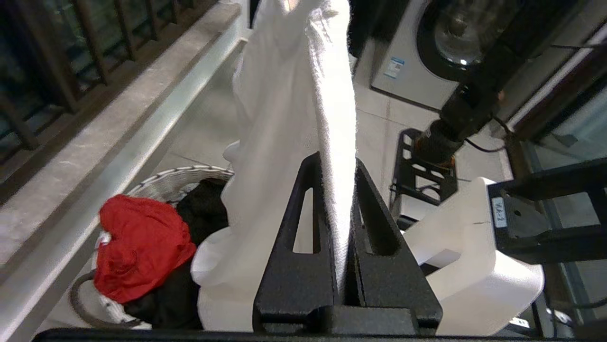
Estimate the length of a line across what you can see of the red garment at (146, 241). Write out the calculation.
Physical span ≈ 18.3 cm
Edge pixels: (142, 296), (150, 199)
Apparent span = sqrt((150 - 142)^2 + (296 - 199)^2) = 97 px
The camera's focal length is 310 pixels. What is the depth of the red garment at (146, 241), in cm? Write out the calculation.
Depth = focal length * physical span / apparent span = 310 * 18.3 / 97 = 58.5 cm
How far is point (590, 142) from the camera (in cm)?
131.2
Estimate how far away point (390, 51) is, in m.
1.431
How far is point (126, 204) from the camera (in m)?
0.594
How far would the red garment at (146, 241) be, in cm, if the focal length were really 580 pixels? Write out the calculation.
Depth = focal length * physical span / apparent span = 580 * 18.3 / 97 = 109.4 cm
